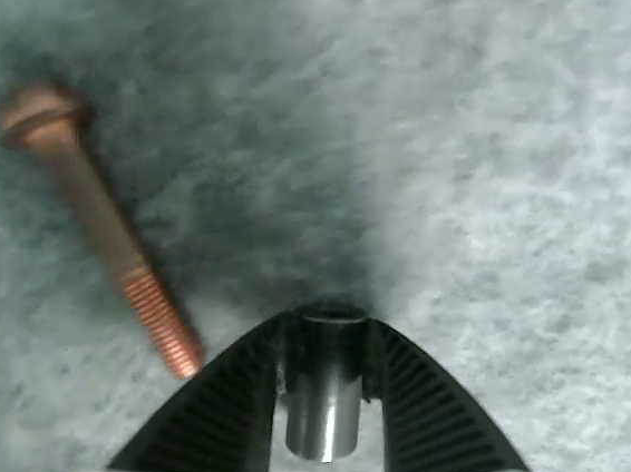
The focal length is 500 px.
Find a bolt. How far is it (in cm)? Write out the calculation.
Location: (98, 232)
Opposite edges: (20, 90), (198, 335)
Apparent size = sqrt((198 - 20)^2 + (335 - 90)^2) = 303 px
Physical size ≈ 6.6 cm
Depth = focal length * physical size / apparent size = 500 * 6.6 / 303 = 10.9 cm
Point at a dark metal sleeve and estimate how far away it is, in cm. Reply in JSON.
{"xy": [323, 404], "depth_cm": 10.9}
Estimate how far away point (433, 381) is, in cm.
9.8
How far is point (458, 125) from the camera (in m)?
0.117
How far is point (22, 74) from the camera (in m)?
0.112
